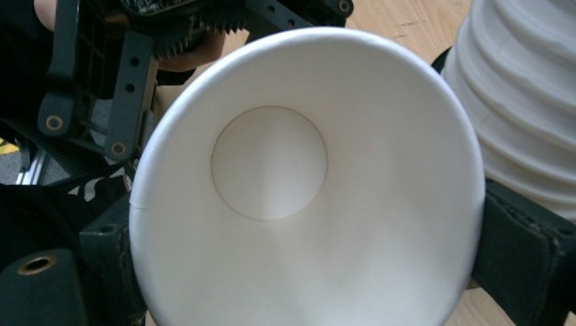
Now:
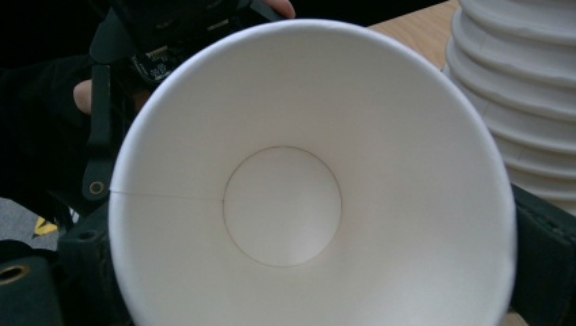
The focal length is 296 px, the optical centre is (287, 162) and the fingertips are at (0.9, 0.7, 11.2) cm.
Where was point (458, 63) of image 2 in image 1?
[468, 57]
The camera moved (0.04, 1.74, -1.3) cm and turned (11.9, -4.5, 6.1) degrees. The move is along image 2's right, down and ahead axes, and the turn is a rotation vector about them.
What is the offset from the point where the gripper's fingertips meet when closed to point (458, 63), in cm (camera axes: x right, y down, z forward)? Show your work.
Match in image 1: (468, 57)
Lens distortion: small
With the camera's turn undone = (468, 57) rotated by (-11.9, 4.5, -6.1) degrees = (481, 99)
Parallax in y = 99 - 63 = 36 px
Pixels from centre = 99 - 162 = -63 px
Depth = (focal length × move down - pixels from centre × move ahead) / parallax = (296 × 1.74 - (-63) × (-1.3)) / 36 = (515.04 - 81.9) / 36 = 433.14 / 36 = 12.0 cm
Right of the camera = (x - centre x) × depth / focal length = (458 - 287) × 12.0 / 296 = 6.9 cm
Down from the camera = (y - centre y) × depth / focal length = (63 - 162) × 12.0 / 296 = -4.0 cm
From the fingertips = (right, down, depth) - fingertips = (6.9, -4.0, 12.0) - (0.9, 0.7, 11.2) = (6.0, -4.7, 0.8) cm
If I closed now, would that point be between the fingertips? no
